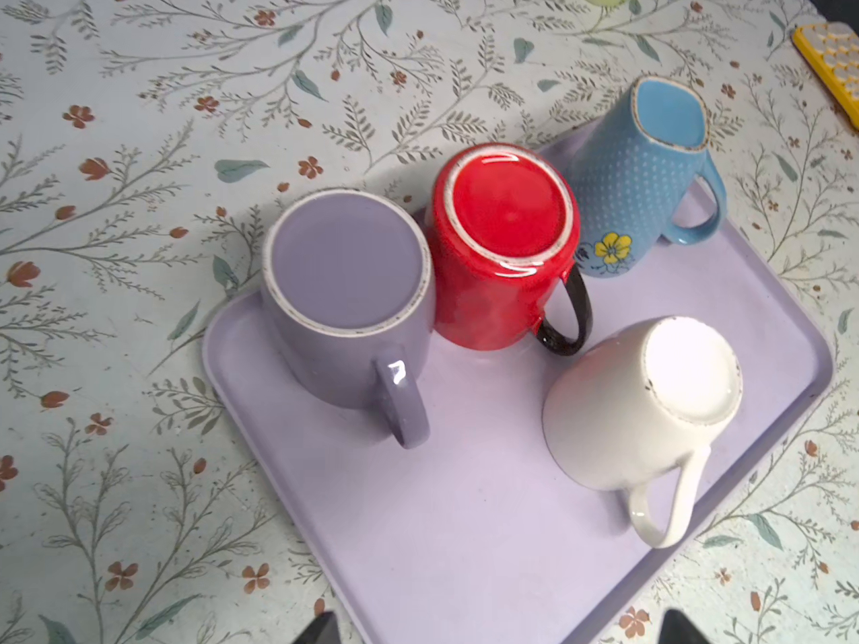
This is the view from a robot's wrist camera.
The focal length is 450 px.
Which of the red mug at 504,211 or the white mug at 643,402 survives longer if the picture is cropped upward from its bottom? Return JSON. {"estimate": "the red mug"}
If I'm facing the camera, should I look to my right or left of the red mug at 504,211 to find the white mug at 643,402? Return JSON. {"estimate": "left"}
If the photo were a map with north at the top, would the purple mug at 347,253 be north of the white mug at 643,402? Return JSON. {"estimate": "yes"}
Which side of the frame, right or left, would you cut away to lose the purple mug at 347,253 while keeping the blue mug at 643,155? Return JSON. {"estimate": "left"}
In image coordinates where x increases rightward, what sign, positive or negative, does the horizontal displacement from the purple mug at 347,253 to the red mug at 504,211 have? Return JSON. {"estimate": "positive"}
